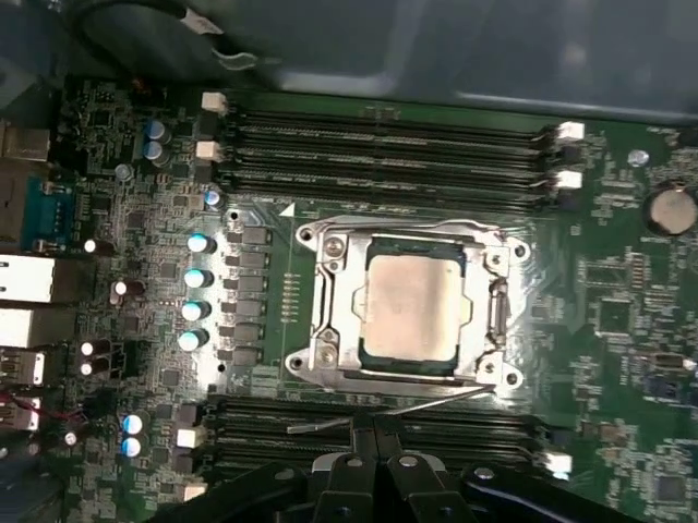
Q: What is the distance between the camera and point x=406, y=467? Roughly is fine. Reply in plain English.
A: As far as I can tell, point x=406, y=467 is 11 cm from the camera.
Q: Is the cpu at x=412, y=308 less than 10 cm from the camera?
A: No.
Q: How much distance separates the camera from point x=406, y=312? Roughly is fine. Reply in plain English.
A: The camera is separated from point x=406, y=312 by 18 cm.
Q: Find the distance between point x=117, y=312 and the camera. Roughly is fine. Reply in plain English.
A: Seen from the camera, point x=117, y=312 lies at a depth of 19 cm.
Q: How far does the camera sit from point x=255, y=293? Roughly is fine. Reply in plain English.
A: Along the camera's viewing axis, point x=255, y=293 is 19 cm out.
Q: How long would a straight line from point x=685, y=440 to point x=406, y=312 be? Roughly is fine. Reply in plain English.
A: Point x=685, y=440 and point x=406, y=312 sit about 14 cm from each other.
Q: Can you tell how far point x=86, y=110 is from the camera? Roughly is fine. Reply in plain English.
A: The distance from the camera to point x=86, y=110 is 19 cm.
